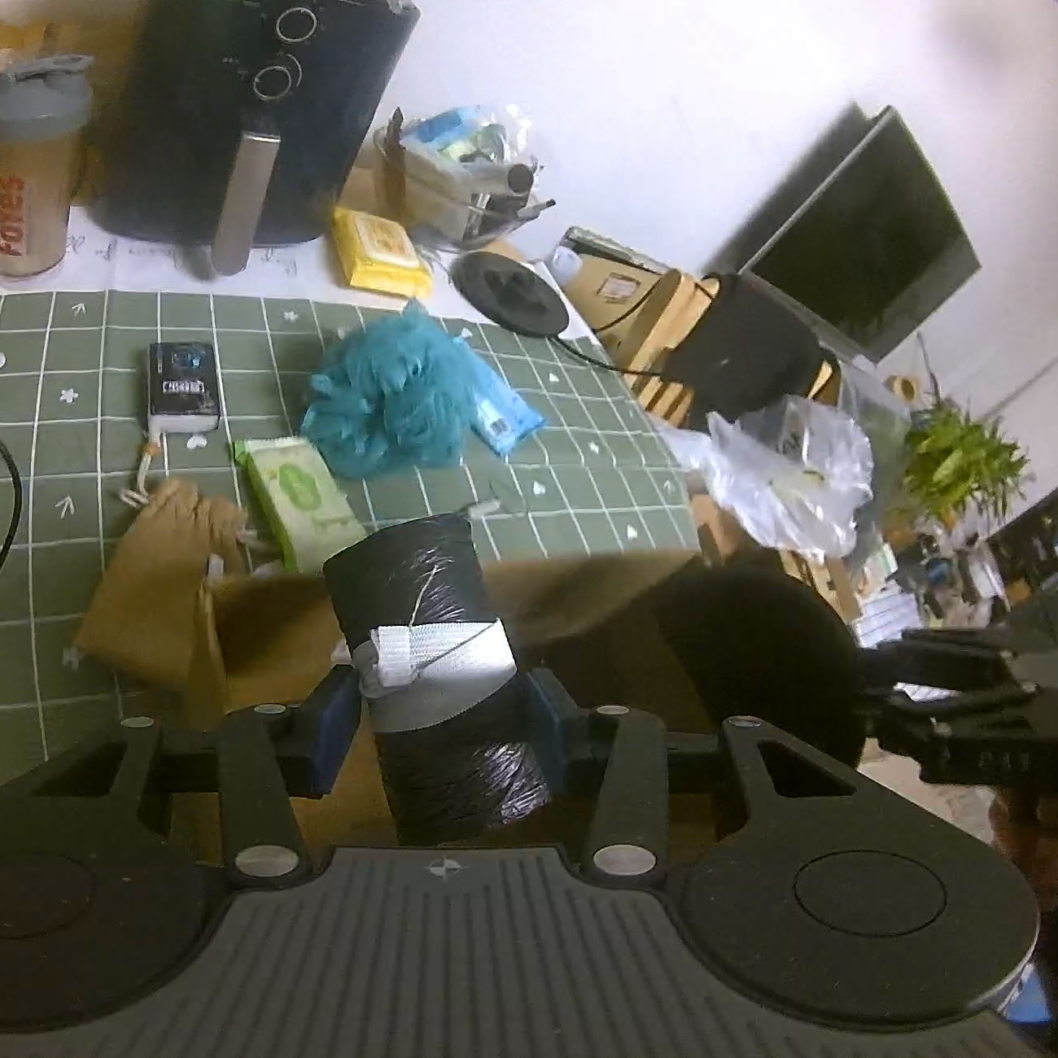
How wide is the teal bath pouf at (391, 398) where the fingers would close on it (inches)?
approximately 4.5 in
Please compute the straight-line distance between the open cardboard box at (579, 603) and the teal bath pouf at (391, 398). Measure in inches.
approximately 7.5 in
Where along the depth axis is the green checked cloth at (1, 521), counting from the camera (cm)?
approximately 31.0 cm
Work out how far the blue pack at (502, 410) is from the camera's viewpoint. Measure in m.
approximately 0.559 m
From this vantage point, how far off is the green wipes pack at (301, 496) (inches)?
approximately 15.5 in
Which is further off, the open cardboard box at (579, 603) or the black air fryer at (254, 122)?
the black air fryer
